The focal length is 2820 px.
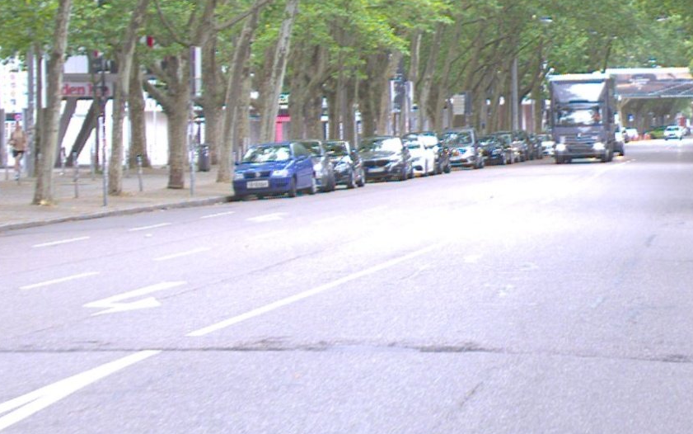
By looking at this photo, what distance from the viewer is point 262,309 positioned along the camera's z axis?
22696mm

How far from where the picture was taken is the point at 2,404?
48.9 feet

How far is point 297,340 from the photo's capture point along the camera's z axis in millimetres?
19386

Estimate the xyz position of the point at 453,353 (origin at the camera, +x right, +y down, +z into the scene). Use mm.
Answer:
(684, 870, 18096)

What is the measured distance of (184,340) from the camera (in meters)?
19.4

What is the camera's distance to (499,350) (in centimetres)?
1835

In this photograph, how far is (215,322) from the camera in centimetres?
2144

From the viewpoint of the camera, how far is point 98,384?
52.4 ft

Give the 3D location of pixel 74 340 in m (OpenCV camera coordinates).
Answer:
(-1.90, 0.85, 19.77)

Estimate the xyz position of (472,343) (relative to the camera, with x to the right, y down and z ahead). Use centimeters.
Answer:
(83, 83, 1866)

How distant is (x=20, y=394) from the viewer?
1546 cm

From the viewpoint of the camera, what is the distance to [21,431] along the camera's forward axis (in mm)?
13572
